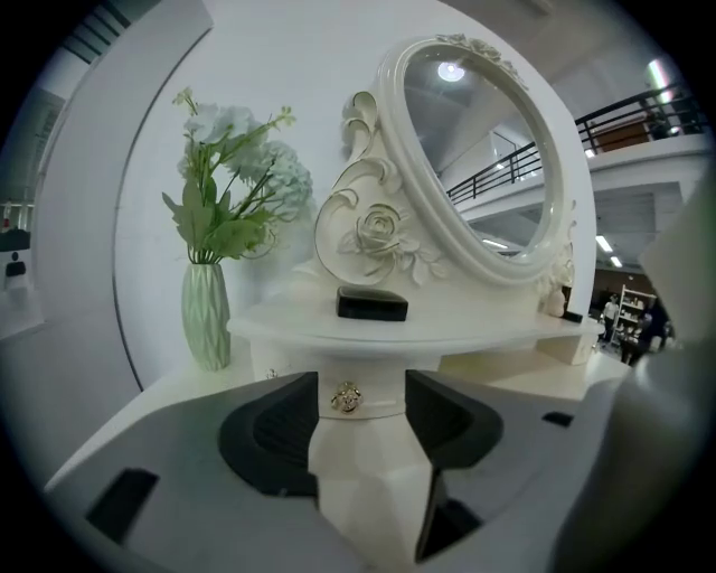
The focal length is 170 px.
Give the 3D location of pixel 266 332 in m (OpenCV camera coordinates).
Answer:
(-0.063, 0.031, 0.105)

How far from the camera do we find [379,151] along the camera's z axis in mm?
205

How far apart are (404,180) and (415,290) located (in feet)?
0.54

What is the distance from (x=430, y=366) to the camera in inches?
5.57

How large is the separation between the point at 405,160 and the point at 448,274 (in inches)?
7.28

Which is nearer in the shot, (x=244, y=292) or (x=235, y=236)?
(x=235, y=236)

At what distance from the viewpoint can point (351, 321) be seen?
14.2 cm

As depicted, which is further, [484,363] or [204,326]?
[484,363]

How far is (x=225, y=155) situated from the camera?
0.10 meters

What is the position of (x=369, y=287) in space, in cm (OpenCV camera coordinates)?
(1.4, 0.0, 24.0)

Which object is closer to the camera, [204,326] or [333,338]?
[333,338]

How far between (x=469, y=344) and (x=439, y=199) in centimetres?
19.9

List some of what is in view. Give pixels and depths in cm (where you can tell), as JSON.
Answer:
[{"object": "ribbed pale-green vase", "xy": [206, 315], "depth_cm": 13.9}, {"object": "oval mirror", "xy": [481, 156]}, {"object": "small box", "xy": [371, 302], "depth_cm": 14.7}]

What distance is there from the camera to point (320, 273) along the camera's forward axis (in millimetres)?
232

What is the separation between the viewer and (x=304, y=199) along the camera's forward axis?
13.5 cm

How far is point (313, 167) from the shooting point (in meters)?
0.21

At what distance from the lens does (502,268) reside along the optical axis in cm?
24.6

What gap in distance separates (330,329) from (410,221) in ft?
0.64
